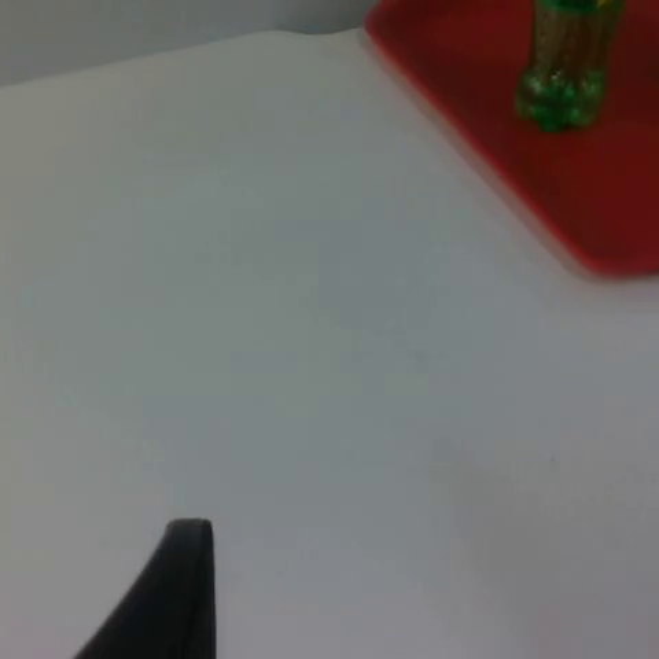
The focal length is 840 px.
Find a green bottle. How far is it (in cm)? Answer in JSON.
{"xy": [562, 88], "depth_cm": 59.6}
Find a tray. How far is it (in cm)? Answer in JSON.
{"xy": [595, 184], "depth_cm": 57.9}
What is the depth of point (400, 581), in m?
0.413
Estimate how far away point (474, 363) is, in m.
0.495
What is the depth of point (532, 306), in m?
0.518
